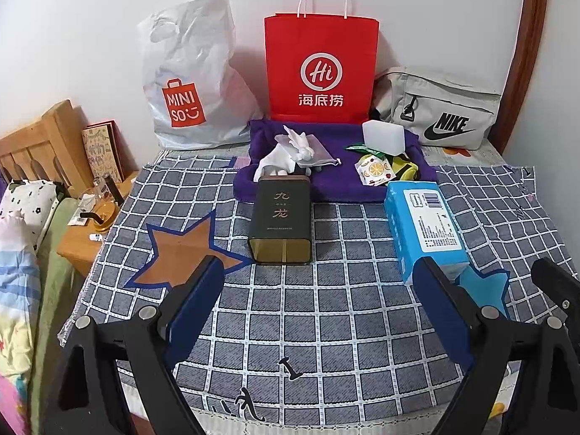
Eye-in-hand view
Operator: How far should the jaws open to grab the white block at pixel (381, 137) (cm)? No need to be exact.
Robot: Approximately 5cm
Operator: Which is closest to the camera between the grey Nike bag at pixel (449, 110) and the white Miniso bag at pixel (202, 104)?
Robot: The white Miniso bag
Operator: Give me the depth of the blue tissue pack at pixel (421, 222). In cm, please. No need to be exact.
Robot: Approximately 34cm
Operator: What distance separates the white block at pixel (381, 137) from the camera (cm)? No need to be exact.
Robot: Approximately 45cm
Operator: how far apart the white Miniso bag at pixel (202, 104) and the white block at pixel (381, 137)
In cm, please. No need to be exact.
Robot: Approximately 34cm
